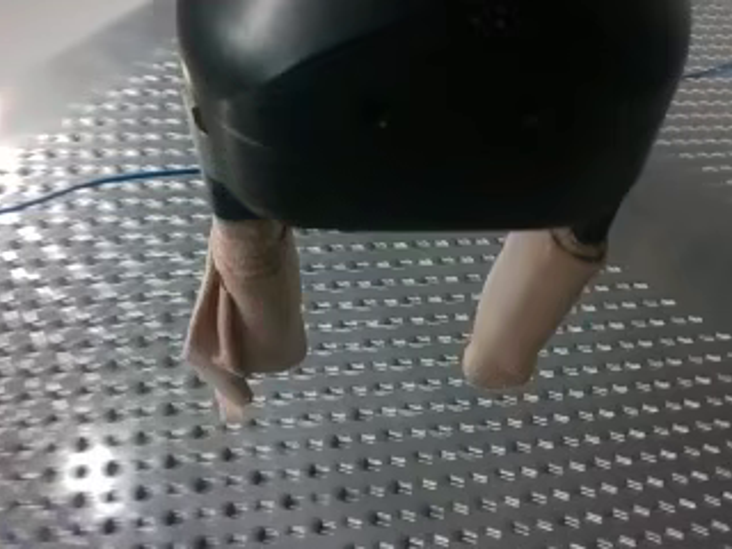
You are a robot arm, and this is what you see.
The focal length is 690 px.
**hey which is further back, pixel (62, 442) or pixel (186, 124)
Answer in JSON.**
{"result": "pixel (186, 124)"}

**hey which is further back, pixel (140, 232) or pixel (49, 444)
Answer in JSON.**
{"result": "pixel (140, 232)"}

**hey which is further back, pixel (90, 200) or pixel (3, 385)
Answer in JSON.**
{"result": "pixel (90, 200)"}

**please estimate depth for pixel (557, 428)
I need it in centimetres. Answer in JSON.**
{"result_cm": 39.3}

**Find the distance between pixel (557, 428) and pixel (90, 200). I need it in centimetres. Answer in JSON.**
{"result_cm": 31.1}

